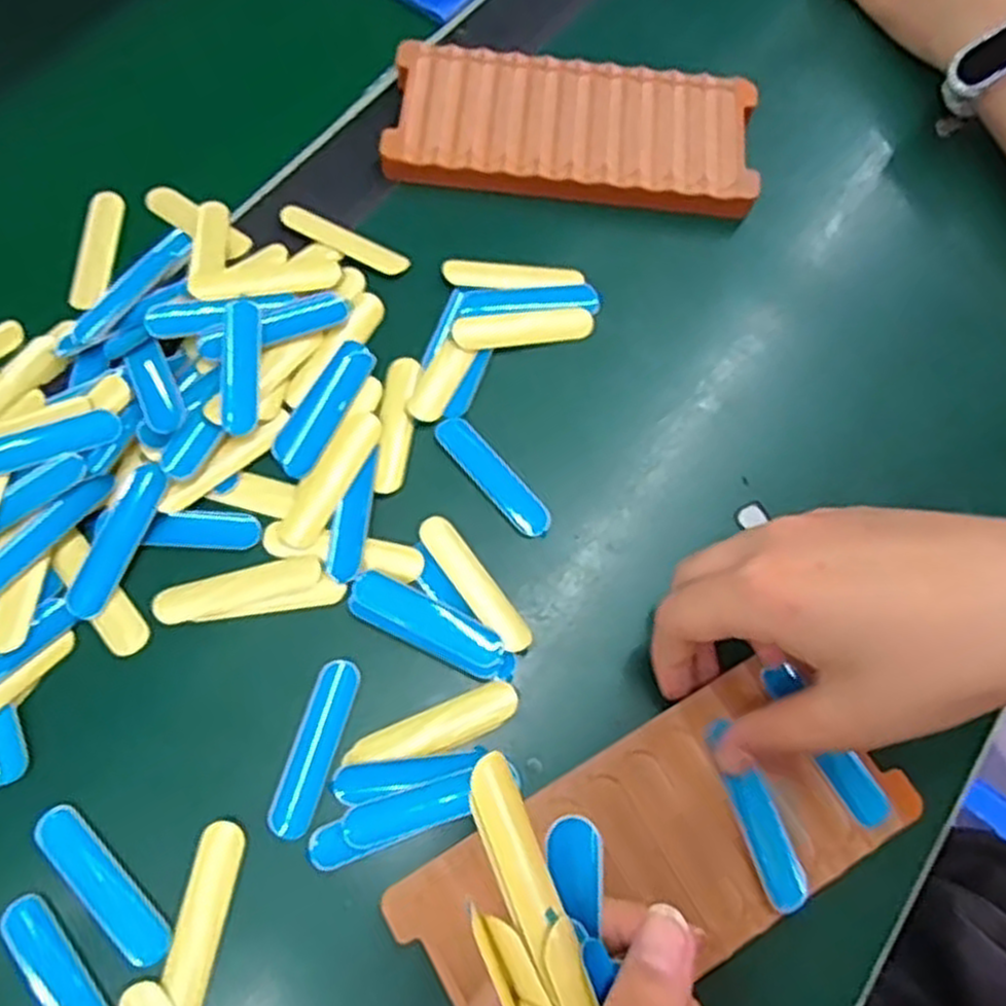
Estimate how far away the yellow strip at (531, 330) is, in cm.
35.8
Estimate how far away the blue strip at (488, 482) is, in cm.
33.6
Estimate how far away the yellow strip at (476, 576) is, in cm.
31.9
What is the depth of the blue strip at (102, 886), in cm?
27.4
